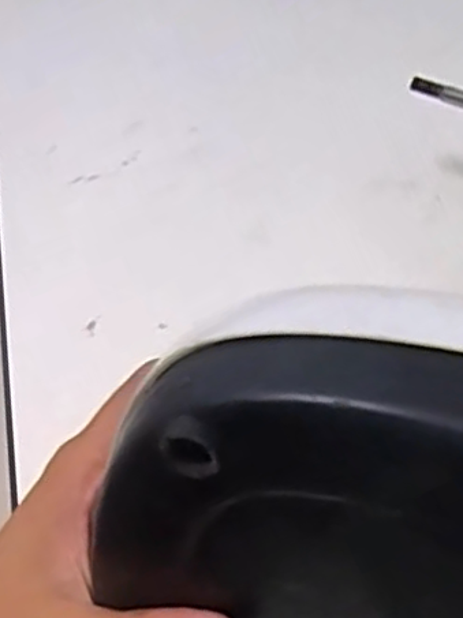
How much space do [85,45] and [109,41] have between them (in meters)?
0.016

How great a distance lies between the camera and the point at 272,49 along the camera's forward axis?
0.515 meters

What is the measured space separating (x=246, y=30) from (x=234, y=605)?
0.412m

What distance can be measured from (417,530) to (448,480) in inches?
0.60

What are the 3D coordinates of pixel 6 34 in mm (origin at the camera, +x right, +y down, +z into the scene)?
(-136, -165, 489)

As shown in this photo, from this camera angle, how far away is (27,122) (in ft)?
1.465

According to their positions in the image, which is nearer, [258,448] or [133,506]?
[258,448]

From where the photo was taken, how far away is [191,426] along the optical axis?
15.1cm

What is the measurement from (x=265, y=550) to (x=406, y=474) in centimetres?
4.3

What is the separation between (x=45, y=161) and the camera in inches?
16.87

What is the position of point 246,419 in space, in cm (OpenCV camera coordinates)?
(0.3, 2.1, 14.8)

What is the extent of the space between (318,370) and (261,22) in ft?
1.407

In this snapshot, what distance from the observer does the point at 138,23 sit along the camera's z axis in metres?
0.515

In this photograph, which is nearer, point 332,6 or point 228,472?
point 228,472

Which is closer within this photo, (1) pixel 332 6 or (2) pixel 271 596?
(2) pixel 271 596

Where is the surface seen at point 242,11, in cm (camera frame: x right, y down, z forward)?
(0.7, -19.1, 53.2)

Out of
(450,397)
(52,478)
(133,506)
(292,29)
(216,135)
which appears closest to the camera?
(450,397)

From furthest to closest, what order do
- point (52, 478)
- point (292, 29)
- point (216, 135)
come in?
point (292, 29)
point (216, 135)
point (52, 478)

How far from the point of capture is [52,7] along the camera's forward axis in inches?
20.10

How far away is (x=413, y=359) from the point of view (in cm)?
14.4

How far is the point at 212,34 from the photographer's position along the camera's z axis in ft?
1.694

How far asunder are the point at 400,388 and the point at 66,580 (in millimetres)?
125

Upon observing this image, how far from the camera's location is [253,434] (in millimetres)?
150
